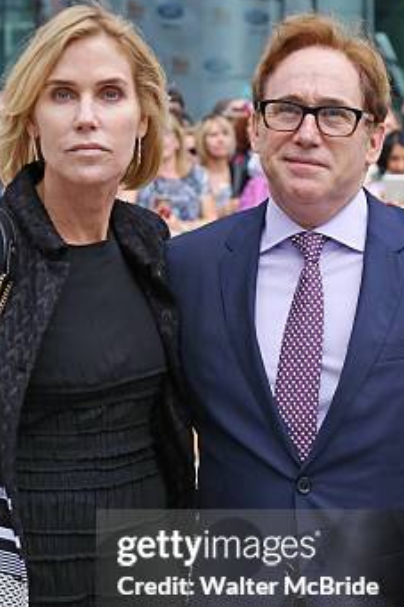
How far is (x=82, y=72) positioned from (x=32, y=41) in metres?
0.12

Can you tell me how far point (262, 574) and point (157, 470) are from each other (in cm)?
29

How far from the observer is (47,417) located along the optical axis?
3.51 meters

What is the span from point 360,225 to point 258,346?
0.30 meters

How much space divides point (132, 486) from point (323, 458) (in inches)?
14.6

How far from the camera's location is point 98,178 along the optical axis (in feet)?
11.7

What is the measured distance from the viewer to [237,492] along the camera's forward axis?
3494 mm

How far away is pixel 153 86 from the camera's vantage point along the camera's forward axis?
3.71 metres

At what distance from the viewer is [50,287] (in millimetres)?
3507

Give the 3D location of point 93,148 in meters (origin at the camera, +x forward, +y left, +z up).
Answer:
(3.54, 0.20, 0.28)

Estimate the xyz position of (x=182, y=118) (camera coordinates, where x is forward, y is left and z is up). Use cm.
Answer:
(1359, 14, 128)

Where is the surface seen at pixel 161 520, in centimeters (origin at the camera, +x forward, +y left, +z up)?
(362, 8, -40)

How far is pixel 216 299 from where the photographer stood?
3584 mm

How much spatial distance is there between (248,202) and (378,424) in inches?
337

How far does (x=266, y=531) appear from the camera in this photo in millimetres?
3482

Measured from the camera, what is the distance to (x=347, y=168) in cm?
350

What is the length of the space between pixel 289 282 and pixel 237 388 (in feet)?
0.72

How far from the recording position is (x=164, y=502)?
143 inches
